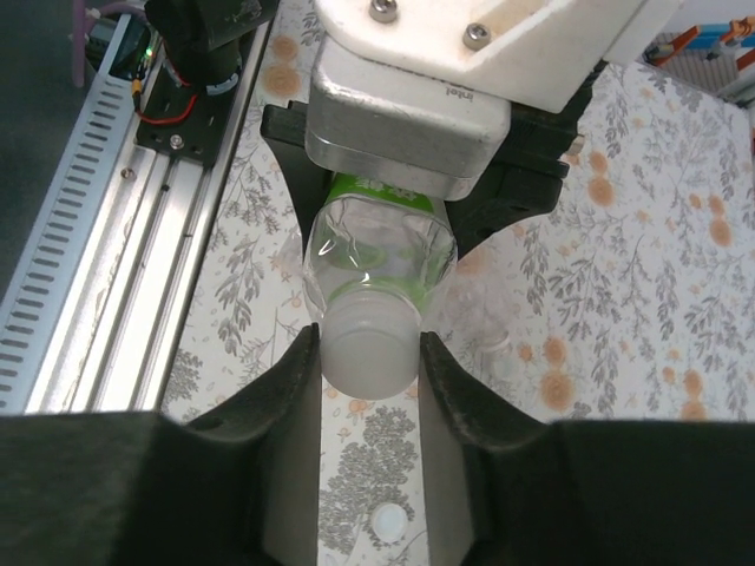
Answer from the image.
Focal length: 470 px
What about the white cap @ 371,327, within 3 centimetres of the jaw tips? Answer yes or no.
yes

